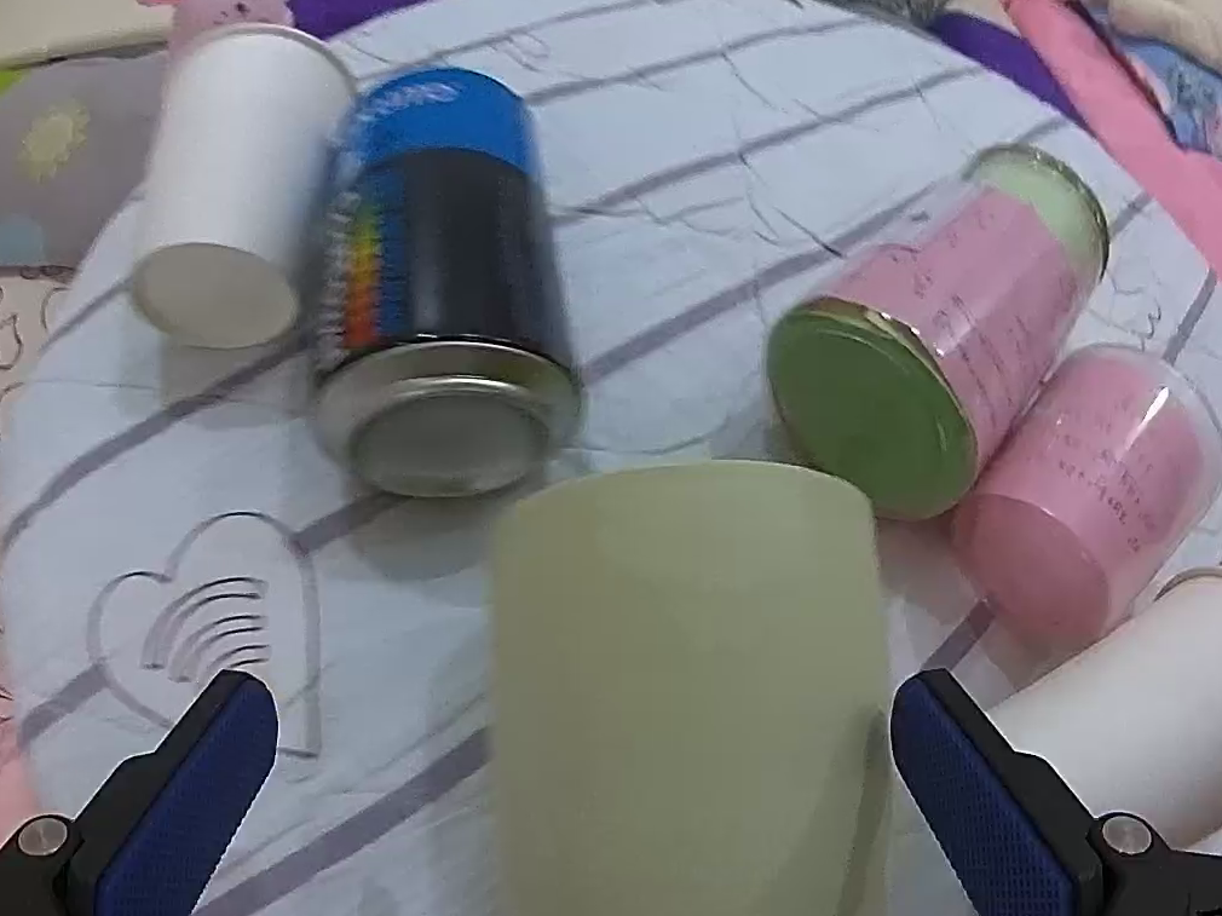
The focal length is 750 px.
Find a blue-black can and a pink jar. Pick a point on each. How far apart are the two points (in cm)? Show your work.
Blue-black can: at (444, 368), depth ≈ 15.2 cm
Pink jar: at (1102, 477), depth ≈ 15.2 cm
Offset across the image ≈ 15.9 cm
Depth offset = 15.2 − 15.2 = 0.0 cm
Straight-line distance = √(offset across the image² + depth offset²) = √(15.9² + 0.0²) = 15.9 cm
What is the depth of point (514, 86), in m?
0.294
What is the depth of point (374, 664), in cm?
16.8
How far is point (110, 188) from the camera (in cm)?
72.8
